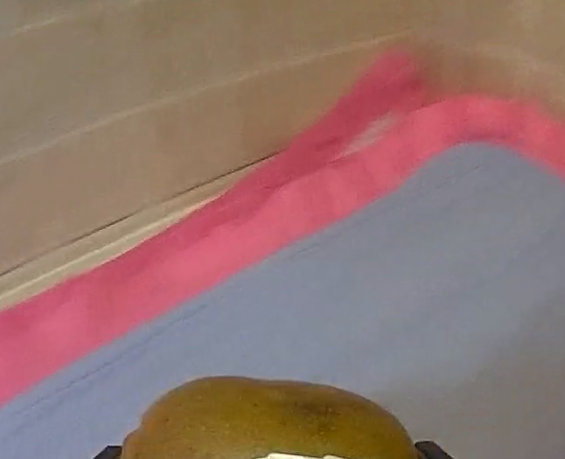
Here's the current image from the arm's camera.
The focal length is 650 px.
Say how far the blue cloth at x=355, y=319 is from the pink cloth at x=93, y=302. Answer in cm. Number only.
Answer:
16.6
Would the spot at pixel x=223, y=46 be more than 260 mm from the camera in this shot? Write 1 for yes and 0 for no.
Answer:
1
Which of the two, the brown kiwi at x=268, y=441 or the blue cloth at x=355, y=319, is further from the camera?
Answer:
blue cloth
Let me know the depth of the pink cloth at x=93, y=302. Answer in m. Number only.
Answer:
0.403
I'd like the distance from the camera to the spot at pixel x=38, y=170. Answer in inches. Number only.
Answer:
15.3
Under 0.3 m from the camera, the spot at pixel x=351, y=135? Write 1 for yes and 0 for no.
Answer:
0
